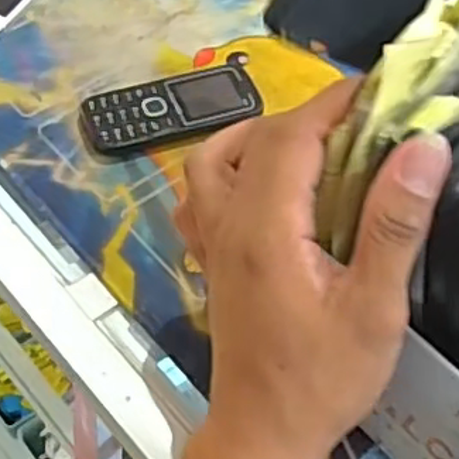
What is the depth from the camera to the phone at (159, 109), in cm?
50.3
